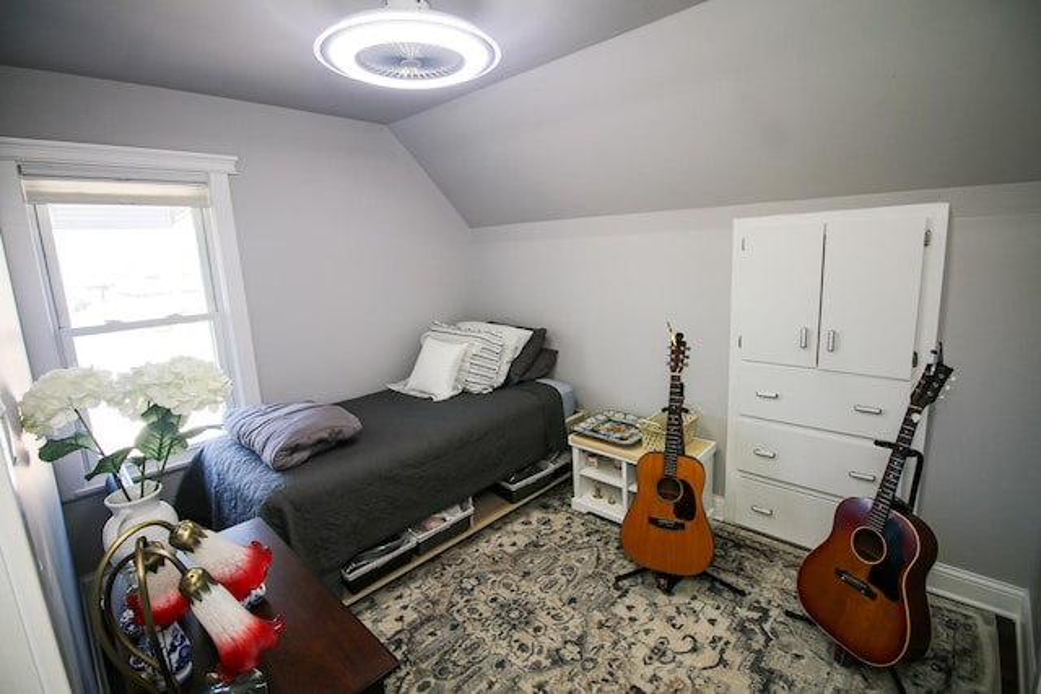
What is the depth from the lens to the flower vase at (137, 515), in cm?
117.7
